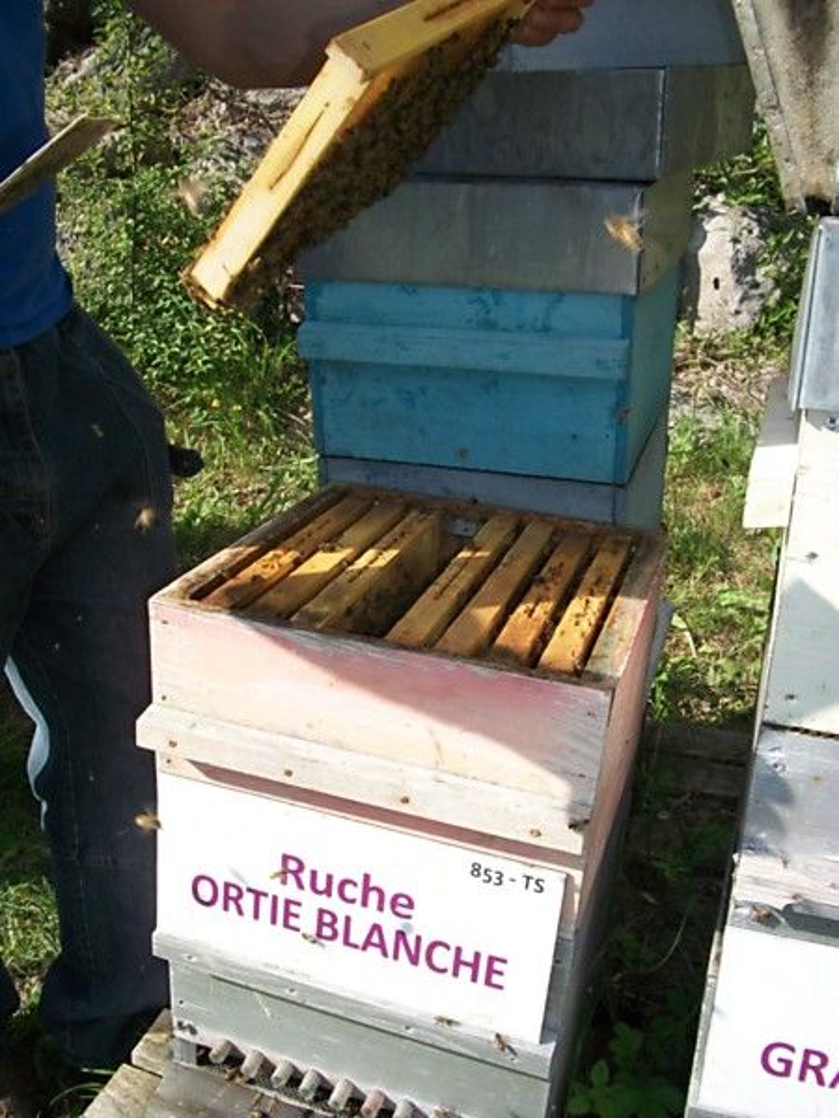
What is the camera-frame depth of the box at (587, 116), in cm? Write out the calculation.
Edges: (440, 137), (752, 126)
Real size parallel to the image plane ~ 39.0 cm
Apparent size = sqrt((752 - 440)**2 + (137 - 126)**2) = 312 px
Focal length ~ 1030 px
Depth = focal length * real size / apparent size = 1030 * 39.0 / 312 = 128.8 cm
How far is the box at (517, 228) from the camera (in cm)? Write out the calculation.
Edges: (305, 256), (685, 253)
Real size parallel to the image plane ~ 45.5 cm
Apparent size = sqrt((685 - 305)**2 + (256 - 253)**2) = 380 px
Depth = focal length * real size / apparent size = 1030 * 45.5 / 380 = 123.3 cm
